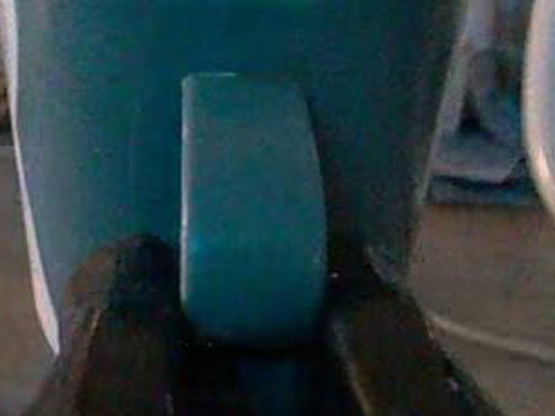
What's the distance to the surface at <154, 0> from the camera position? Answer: 8.8 centimetres
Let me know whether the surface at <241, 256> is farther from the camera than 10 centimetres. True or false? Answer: False
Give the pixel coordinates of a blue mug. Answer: <232, 117>
